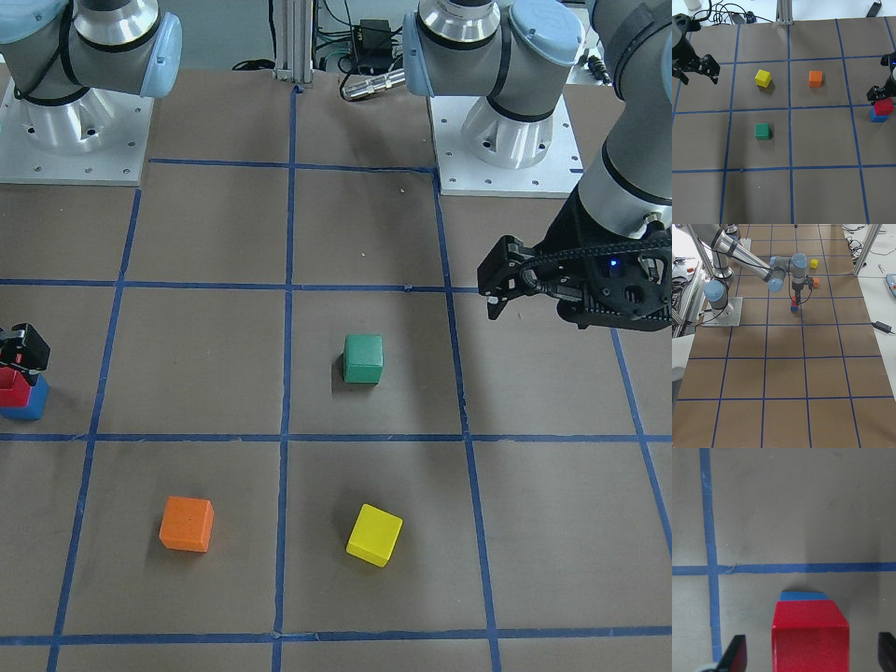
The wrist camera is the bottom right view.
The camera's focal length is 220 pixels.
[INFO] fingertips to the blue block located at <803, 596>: left 0.3 cm / up 1.5 cm / forward 5.6 cm
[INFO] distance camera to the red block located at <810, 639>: 14.0 cm
